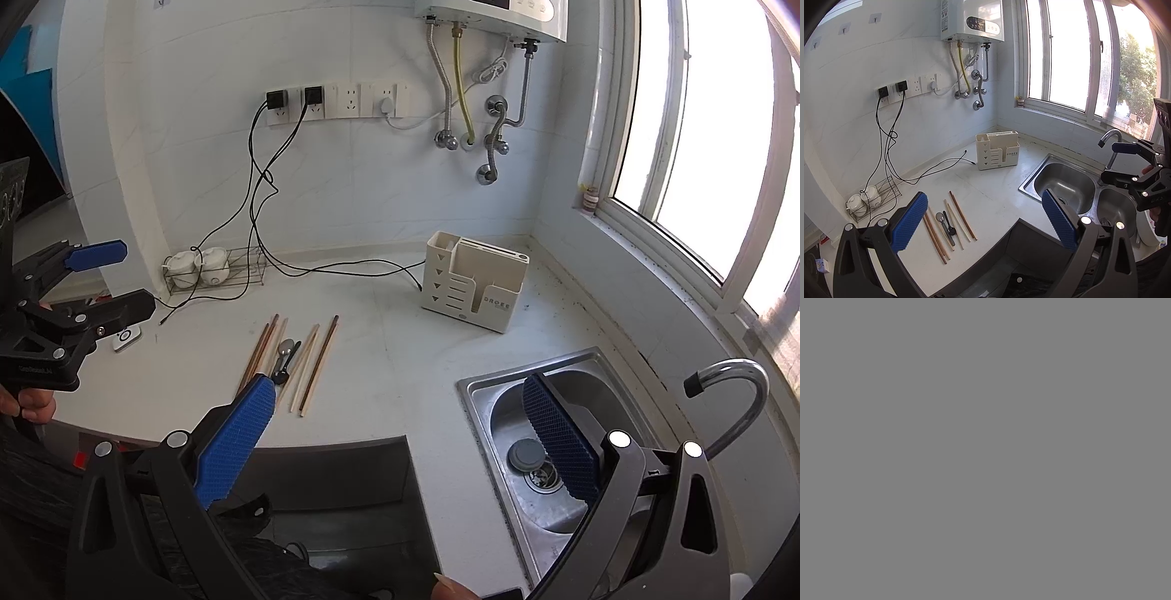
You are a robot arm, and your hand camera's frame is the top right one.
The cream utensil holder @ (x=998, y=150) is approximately 8.4 in in width.
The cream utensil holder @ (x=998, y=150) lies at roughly 26.4 in from the camera.
